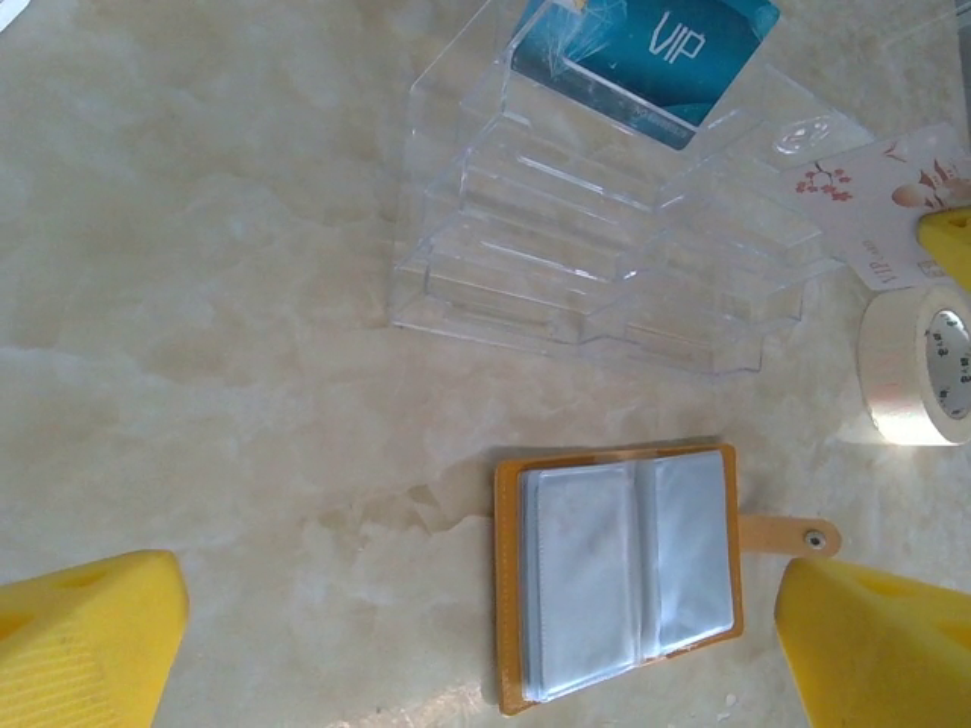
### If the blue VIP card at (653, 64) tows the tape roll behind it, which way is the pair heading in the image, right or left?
left

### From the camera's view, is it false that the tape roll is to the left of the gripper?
yes

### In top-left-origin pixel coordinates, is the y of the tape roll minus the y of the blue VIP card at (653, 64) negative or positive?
positive

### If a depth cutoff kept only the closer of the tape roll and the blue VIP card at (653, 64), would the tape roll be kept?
no

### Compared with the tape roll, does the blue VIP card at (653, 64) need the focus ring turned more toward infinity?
no

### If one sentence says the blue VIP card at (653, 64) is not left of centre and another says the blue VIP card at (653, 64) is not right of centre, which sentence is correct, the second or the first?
the first

